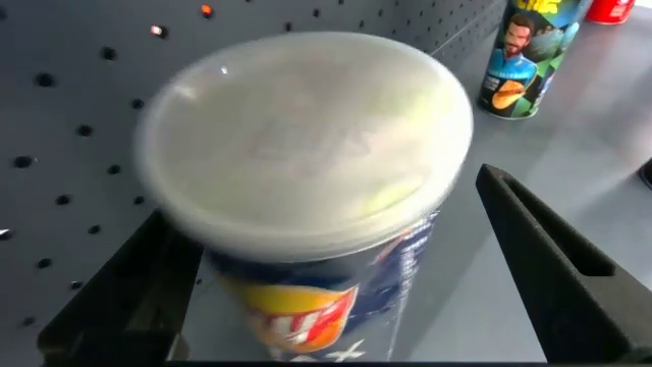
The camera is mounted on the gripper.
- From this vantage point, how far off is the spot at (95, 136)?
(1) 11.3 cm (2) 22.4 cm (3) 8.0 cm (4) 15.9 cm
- (4) 15.9 cm
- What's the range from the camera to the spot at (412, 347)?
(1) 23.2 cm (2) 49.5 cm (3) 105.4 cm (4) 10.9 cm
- (1) 23.2 cm
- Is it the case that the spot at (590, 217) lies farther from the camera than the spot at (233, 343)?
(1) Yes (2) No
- (1) Yes
